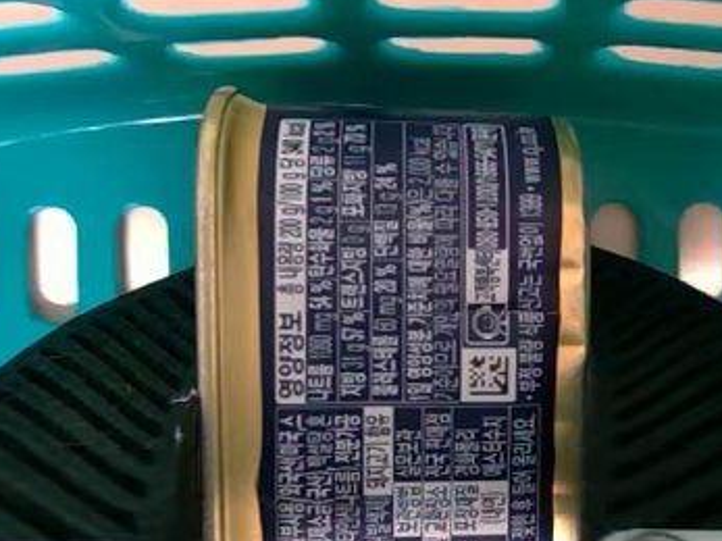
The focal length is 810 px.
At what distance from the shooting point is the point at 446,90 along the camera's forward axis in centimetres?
15.0

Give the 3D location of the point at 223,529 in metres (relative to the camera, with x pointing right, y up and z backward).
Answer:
(-0.017, -0.032, -0.104)

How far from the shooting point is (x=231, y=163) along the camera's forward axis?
0.104 metres

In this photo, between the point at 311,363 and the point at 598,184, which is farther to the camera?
the point at 598,184

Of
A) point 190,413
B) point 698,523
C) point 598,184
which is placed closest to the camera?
point 698,523

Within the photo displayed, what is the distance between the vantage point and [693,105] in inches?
5.74

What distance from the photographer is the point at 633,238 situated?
157mm

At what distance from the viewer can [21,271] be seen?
17.3 centimetres

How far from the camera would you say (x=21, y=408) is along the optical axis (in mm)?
101

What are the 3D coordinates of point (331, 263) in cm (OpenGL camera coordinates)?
(-0.3, 0.1, -10.3)

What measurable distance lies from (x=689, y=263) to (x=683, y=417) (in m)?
0.073

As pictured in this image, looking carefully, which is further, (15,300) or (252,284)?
(15,300)

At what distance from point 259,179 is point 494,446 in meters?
0.045

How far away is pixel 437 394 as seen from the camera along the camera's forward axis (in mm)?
103

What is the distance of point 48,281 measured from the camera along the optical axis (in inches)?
6.79

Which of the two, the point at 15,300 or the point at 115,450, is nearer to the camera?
the point at 115,450

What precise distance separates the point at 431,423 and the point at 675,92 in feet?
0.268

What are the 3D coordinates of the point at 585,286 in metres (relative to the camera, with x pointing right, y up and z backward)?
(0.029, -0.002, -0.103)

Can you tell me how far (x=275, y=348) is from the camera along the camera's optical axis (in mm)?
103

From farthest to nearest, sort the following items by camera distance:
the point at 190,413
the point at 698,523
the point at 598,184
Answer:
the point at 598,184 > the point at 190,413 > the point at 698,523

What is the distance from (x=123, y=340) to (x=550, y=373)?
56 millimetres

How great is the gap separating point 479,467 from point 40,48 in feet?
0.318
